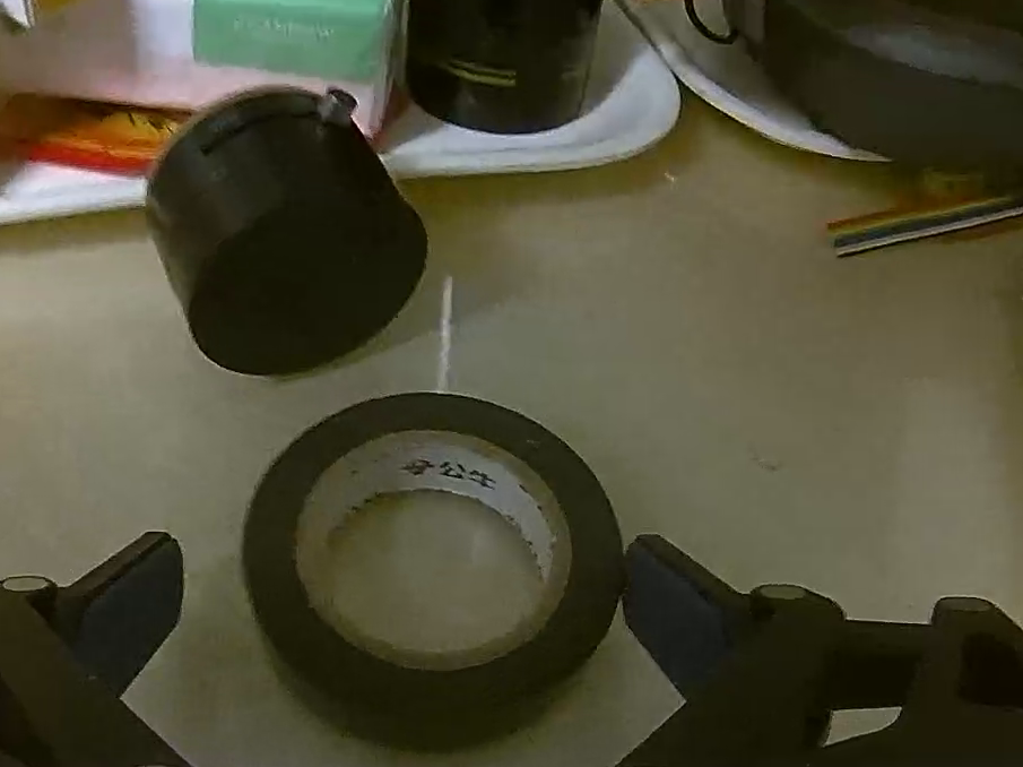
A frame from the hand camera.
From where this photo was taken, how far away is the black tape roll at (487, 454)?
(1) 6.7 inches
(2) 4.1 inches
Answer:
1
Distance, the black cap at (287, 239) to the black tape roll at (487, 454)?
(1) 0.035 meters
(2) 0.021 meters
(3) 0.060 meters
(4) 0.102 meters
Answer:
3
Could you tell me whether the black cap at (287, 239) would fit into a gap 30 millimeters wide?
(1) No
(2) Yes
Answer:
1
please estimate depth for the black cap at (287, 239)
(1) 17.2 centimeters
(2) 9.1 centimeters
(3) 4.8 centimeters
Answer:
1
